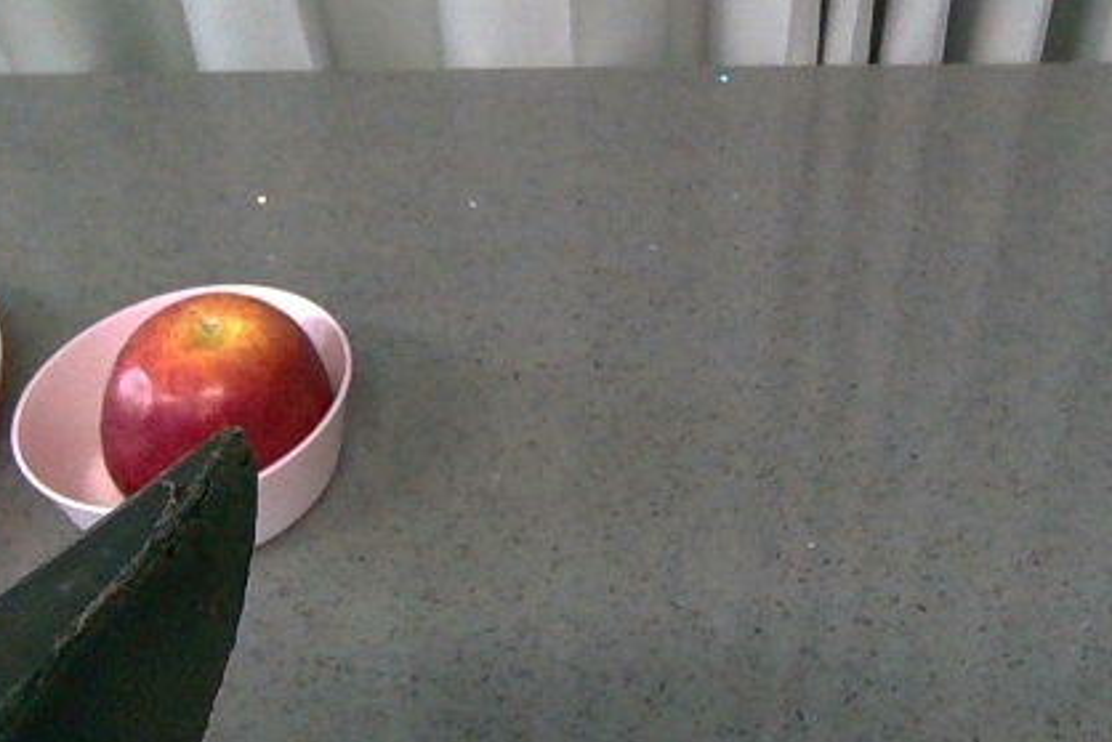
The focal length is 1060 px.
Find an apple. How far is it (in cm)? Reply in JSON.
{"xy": [214, 363], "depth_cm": 36.2}
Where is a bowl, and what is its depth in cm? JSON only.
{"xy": [54, 429], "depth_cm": 39.4}
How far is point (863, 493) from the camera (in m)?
0.41
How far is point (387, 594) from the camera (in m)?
0.37
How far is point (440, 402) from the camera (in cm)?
44.8
